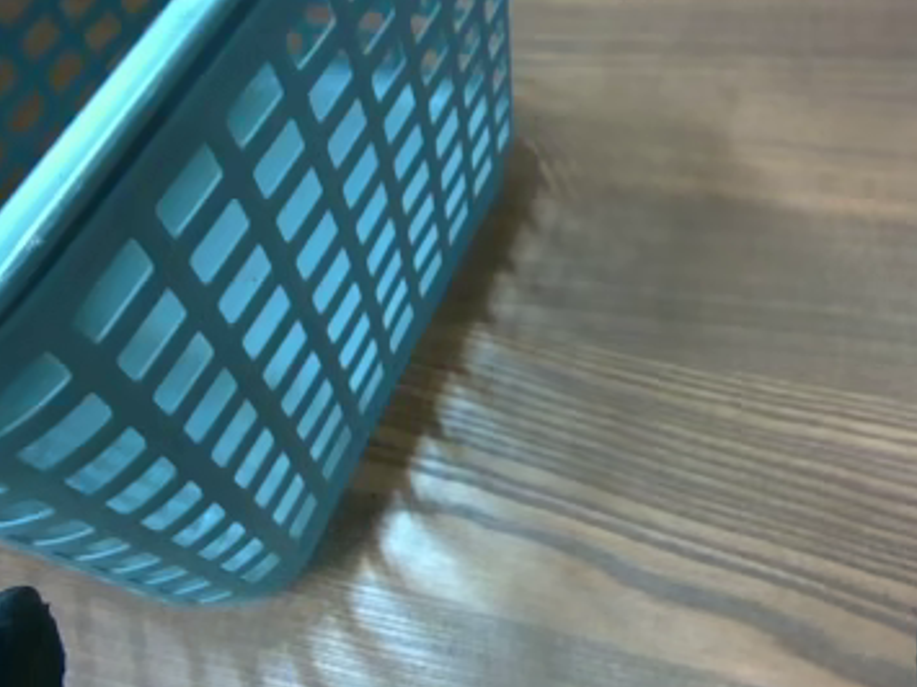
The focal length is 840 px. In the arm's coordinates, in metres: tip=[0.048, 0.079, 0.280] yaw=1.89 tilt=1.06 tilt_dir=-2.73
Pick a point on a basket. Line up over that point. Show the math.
Basket: pixel (83, 156)
Going straight down, the gripper lands: below the image
Gap right in the image: about -0.092 m
Gap up in the image: about 0.106 m
Image right, in the arm's axes = (cos(yaw), sin(yaw)) = (cos(1.89), sin(1.89)) = (-0.314, 0.949)
Image up, in the arm's axes = (-sin(yaw), cos(yaw)) = (-0.949, -0.314)
Move = gap right * image right + gap up * image up = -0.092 * (-0.314, 0.949) + 0.106 * (-0.949, -0.314) = (-0.072, -0.121) m
New position = tip + move = (0.048, 0.079) + (-0.072, -0.121) = (-0.024, -0.042) m
Length of the move = sqrt((-0.072)^2 + (-0.121)^2) = 0.141 m
Lined up to begin with (within 0.02 m)? 0.141 >= 0.02, so no
